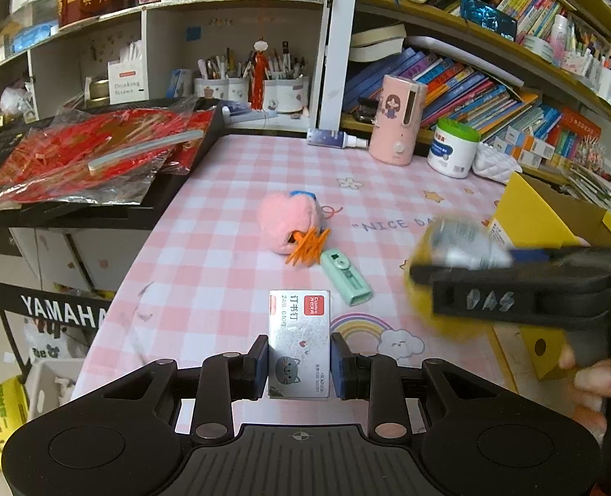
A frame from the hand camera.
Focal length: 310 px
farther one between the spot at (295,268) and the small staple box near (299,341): the spot at (295,268)
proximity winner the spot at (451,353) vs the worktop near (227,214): the spot at (451,353)
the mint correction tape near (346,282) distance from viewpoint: 27.7 cm
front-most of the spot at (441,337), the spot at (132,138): the spot at (441,337)
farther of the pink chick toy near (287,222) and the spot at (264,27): the spot at (264,27)
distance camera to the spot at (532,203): 26.9 cm
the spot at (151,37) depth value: 51.5 cm
